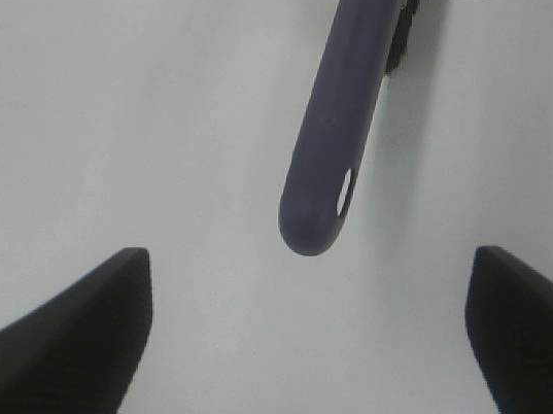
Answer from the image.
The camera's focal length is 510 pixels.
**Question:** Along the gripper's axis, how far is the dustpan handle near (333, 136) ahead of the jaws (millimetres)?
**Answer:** Something like 94 millimetres.

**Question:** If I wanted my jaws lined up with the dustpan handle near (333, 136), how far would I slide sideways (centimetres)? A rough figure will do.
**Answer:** 1 centimetre right, more or less.

